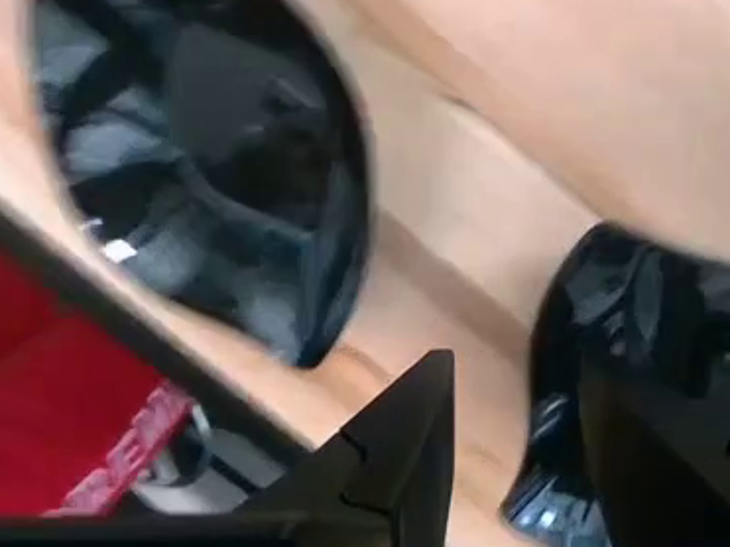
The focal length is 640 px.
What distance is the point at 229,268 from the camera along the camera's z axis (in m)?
0.170

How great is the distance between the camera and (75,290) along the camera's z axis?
0.767 ft

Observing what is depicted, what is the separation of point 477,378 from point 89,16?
12.7 centimetres

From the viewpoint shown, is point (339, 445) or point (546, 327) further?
point (546, 327)

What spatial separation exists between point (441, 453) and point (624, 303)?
7.0cm

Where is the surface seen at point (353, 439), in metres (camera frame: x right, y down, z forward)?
(-0.001, 0.019, 0.074)

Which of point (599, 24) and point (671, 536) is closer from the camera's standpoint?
point (671, 536)

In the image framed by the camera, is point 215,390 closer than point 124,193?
No

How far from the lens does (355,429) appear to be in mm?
76

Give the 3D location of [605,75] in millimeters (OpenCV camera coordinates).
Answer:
(48, -39, 121)

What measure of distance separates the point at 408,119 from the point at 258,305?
0.062 metres

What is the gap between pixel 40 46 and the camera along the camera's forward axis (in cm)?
15.1

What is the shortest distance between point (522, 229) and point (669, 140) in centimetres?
3.9

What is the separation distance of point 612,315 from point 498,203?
1.43 inches

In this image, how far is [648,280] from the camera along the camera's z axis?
0.132 meters

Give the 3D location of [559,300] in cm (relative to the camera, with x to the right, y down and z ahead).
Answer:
(4.5, 0.6, 14.3)

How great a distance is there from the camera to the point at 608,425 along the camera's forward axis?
0.084 meters

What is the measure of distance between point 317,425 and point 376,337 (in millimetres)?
49

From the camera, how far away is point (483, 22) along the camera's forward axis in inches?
4.98

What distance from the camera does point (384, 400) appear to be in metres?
0.085

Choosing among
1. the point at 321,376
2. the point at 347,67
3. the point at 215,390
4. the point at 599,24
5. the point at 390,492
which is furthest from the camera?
the point at 215,390

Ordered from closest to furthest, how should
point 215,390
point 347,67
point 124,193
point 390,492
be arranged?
point 390,492 < point 347,67 < point 124,193 < point 215,390

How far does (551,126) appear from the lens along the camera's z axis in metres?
0.131
